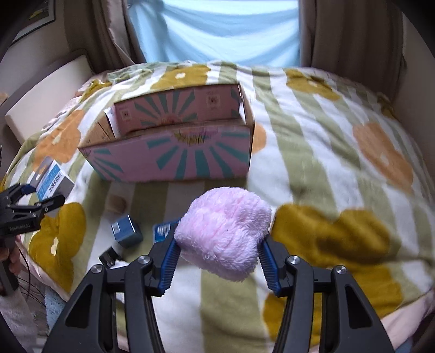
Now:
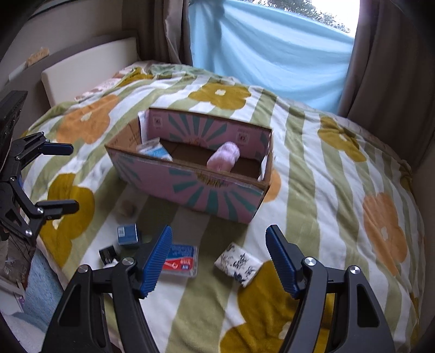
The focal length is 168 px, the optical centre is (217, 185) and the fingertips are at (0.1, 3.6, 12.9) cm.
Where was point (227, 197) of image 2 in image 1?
[215, 152]
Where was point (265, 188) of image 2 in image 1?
[251, 126]
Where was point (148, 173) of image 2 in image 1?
[127, 157]
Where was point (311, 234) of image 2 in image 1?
[314, 168]
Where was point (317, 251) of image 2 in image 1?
[327, 183]
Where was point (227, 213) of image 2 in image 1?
[220, 171]
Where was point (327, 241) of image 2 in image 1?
[333, 171]
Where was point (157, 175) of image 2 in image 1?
[137, 155]
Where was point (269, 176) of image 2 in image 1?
[251, 116]
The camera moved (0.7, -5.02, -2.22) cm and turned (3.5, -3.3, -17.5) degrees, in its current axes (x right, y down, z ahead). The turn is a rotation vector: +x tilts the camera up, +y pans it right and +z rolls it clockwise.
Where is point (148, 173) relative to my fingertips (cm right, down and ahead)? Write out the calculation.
Same point in image 1: (127, 157)
Lens distortion: too large to triangulate
Depth by eye ≈ 27.9 cm
Right of the camera ≈ -12.2 cm
Down from the camera ≈ -2.2 cm
From the fingertips = (right, down, depth) - fingertips = (-12.2, -2.2, 27.9) - (0.1, 3.6, 12.9) = (-12.3, -5.8, 15.0) cm
Between the fingers? no
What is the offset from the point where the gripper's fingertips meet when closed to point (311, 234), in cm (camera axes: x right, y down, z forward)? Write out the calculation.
Same point in image 1: (314, 168)
Lens distortion: too large to triangulate
Depth by eye ≈ 26.4 cm
Right of the camera ≈ 17.3 cm
Down from the camera ≈ 9.0 cm
From the fingertips = (right, down, depth) - fingertips = (17.3, 9.0, 26.4) - (0.1, 3.6, 12.9) = (17.2, 5.4, 13.5) cm
Between the fingers? no
